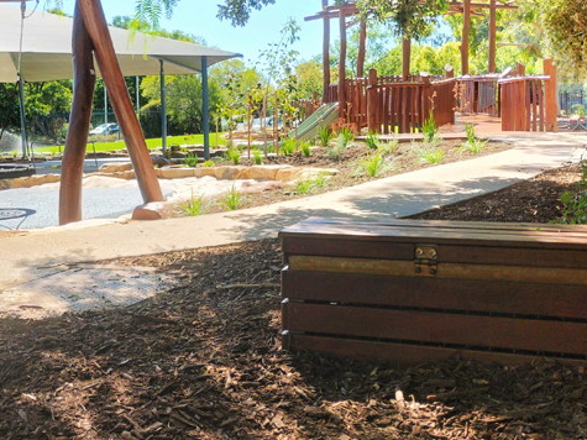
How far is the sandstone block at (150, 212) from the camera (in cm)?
621.1
